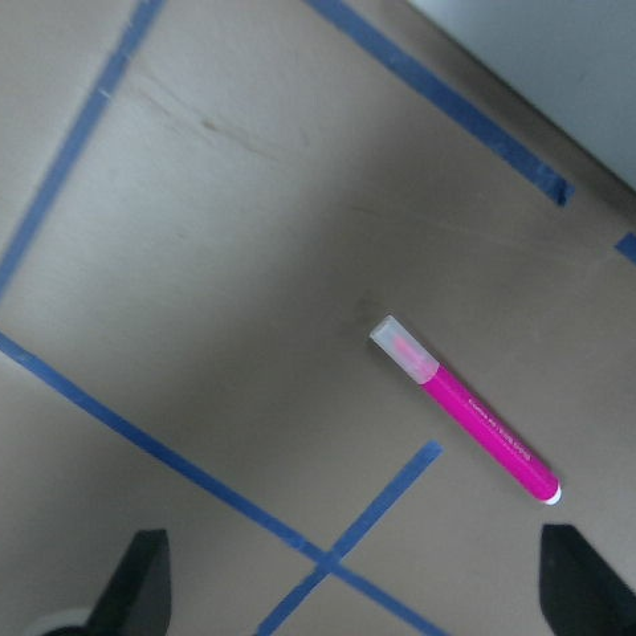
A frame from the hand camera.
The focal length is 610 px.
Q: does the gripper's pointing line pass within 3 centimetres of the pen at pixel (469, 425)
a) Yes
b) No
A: b) No
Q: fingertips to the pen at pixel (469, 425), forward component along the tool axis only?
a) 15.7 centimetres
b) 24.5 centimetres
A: a) 15.7 centimetres
